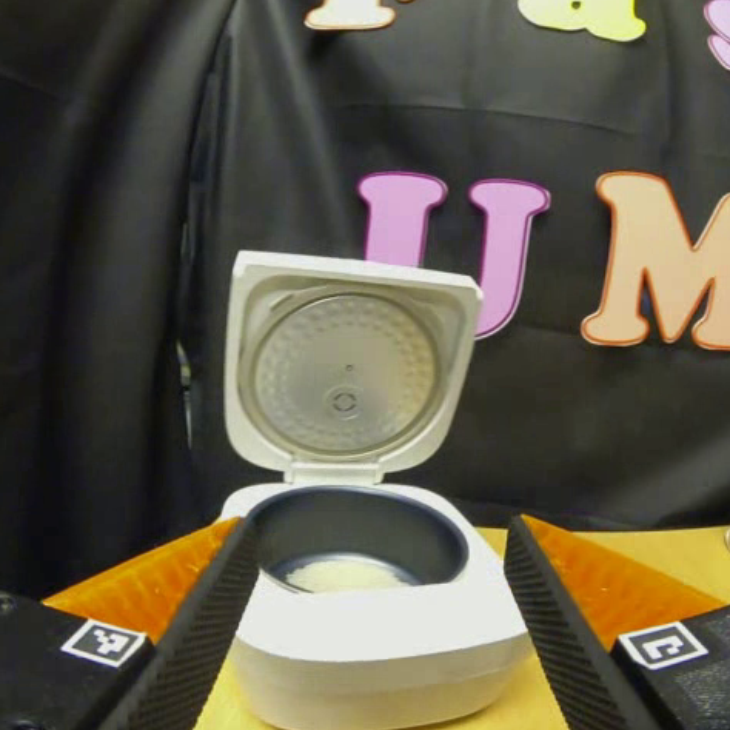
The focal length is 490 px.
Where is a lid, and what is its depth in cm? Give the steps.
Pixel: (350, 338)
Edge pixels: (225, 361), (461, 383)
Size in the image = sqrt((461 - 225)**2 + (383 - 361)**2) = 237 px
Actual size ~ 22.8 cm
Depth = focal length * actual size / size in the image = 490 * 22.8 / 237 = 47.1 cm
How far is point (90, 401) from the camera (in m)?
0.60
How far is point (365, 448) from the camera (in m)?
0.49
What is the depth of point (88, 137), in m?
0.54
